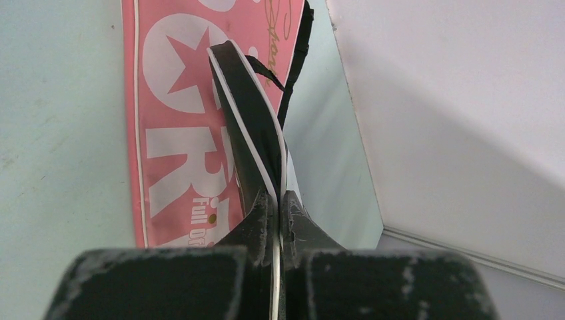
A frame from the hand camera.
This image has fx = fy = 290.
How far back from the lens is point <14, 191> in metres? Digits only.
0.205

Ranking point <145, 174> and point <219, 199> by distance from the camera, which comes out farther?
point <219, 199>

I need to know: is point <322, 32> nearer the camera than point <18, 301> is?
no

